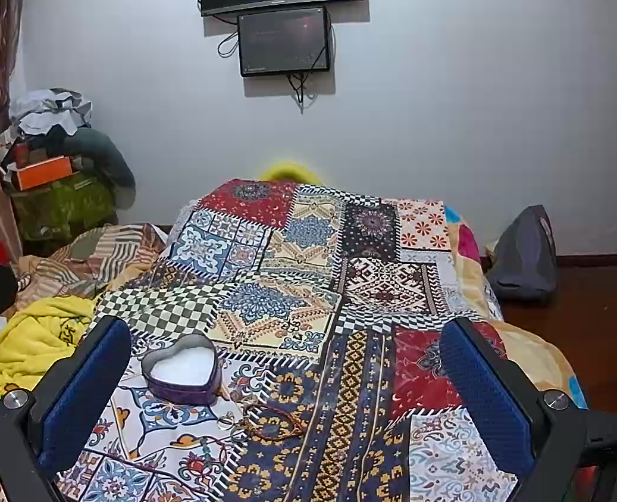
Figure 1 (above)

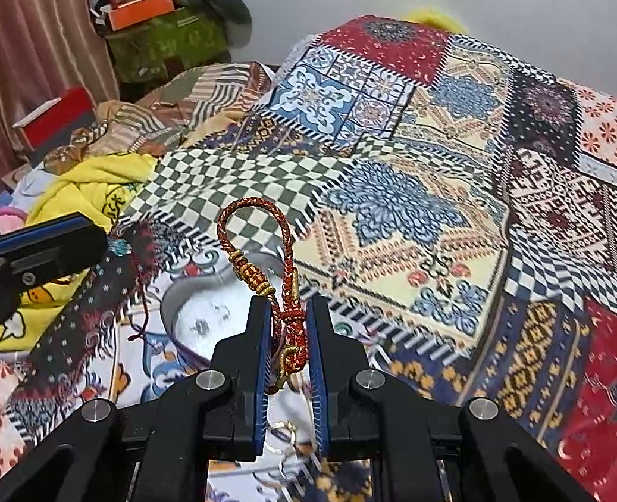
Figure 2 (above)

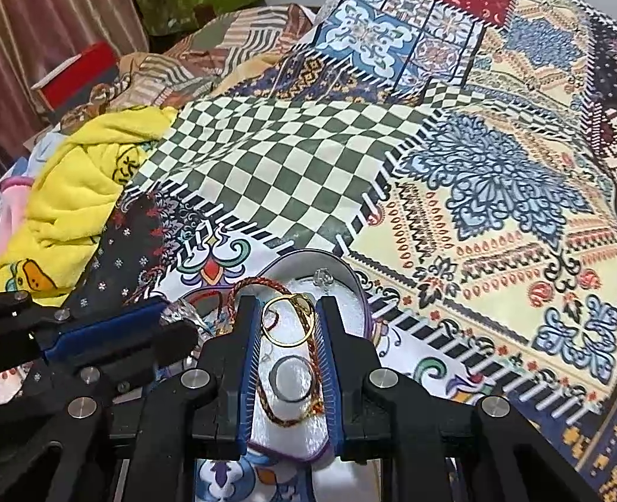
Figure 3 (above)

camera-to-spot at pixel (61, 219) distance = 0.38 meters
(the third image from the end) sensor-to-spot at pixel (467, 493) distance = 0.25 meters
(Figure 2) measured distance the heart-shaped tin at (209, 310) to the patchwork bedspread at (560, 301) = 0.28 meters
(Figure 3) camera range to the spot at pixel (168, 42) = 1.42 meters
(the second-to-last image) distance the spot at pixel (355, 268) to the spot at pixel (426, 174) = 0.18 meters
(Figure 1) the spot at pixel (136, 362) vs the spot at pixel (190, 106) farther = the spot at pixel (190, 106)
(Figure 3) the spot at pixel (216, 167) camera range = 0.24 meters
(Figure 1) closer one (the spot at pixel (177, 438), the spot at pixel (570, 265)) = the spot at pixel (177, 438)
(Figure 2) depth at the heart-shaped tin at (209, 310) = 0.26 meters
